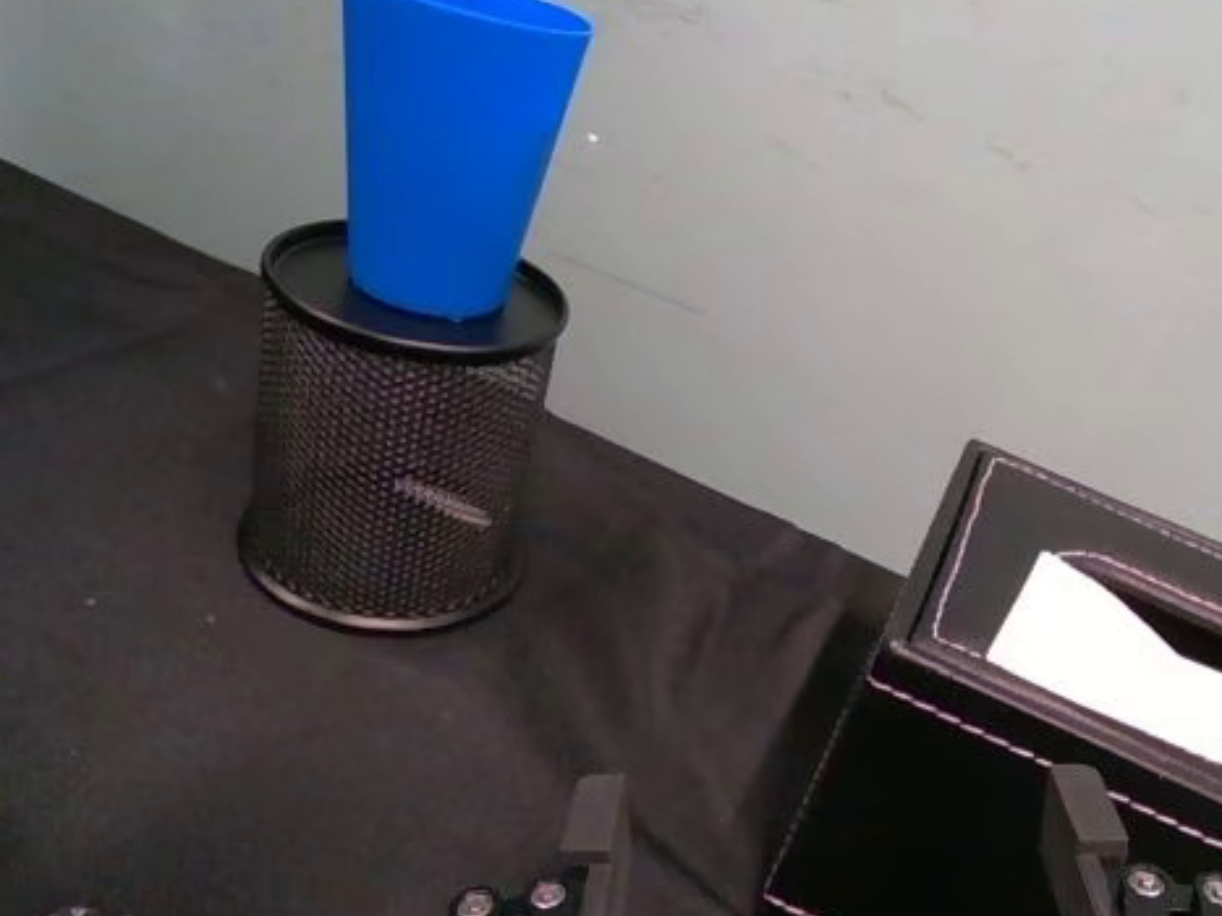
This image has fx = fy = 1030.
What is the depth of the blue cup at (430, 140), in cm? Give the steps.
Physical size ≈ 5.1 cm
Endpoints: (346, 113), (542, 176)
Size in pixels = √((542 − 346)² + (176 − 113)²) = 206 px
Distance = focal length × physical size ÷ size in pixels = 1030 × 5.1 ÷ 206 = 25.5 cm
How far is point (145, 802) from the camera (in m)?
0.237
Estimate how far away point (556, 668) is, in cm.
31.5
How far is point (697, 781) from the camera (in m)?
0.293
